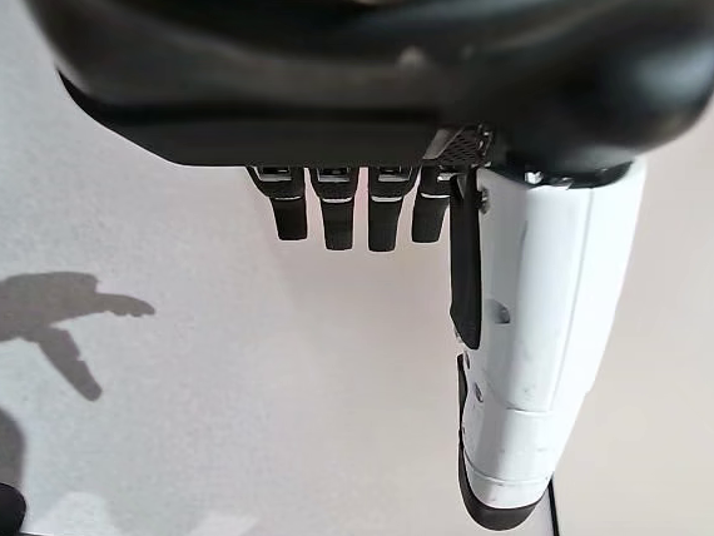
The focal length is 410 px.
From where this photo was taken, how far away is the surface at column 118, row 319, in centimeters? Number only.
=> 59
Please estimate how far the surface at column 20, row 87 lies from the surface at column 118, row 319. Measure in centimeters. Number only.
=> 35
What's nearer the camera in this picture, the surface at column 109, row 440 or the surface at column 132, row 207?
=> surface at column 109, row 440
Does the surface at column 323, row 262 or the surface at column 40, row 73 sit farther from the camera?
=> surface at column 323, row 262
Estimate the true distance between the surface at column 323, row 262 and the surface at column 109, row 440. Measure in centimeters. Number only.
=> 51
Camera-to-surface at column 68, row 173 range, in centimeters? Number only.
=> 59
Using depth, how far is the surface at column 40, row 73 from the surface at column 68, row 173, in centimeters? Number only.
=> 16
